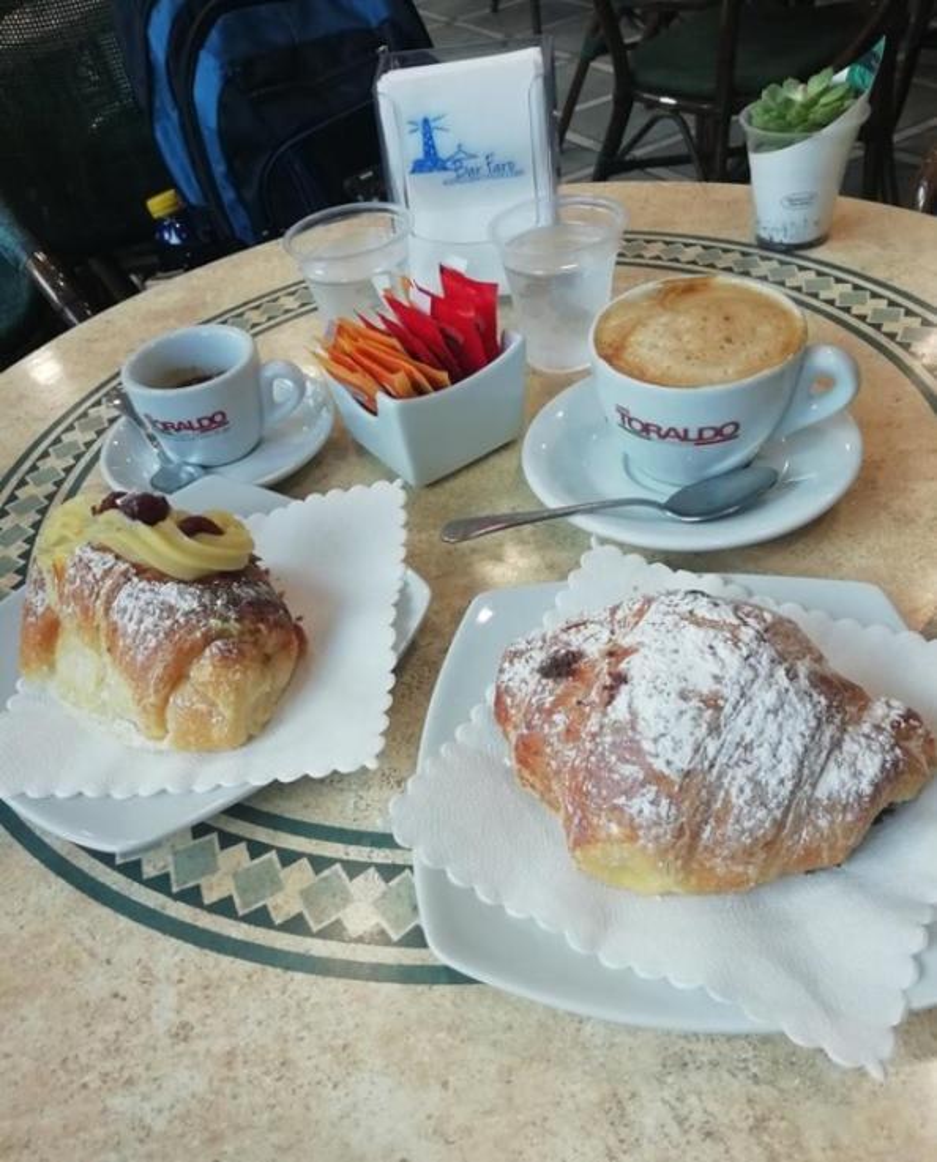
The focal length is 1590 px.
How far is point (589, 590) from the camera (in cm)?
61.8
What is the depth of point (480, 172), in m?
0.842
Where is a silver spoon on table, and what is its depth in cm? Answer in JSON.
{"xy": [675, 506], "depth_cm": 67.7}
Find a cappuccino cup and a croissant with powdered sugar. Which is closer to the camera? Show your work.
Cappuccino cup: pixel (710, 376), depth ≈ 66.6 cm
Croissant with powdered sugar: pixel (701, 743), depth ≈ 52.5 cm
Comparison: 52.5 < 66.6
Closer: croissant with powdered sugar
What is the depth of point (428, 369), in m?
0.722
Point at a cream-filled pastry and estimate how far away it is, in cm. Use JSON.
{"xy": [156, 621], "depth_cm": 61.1}
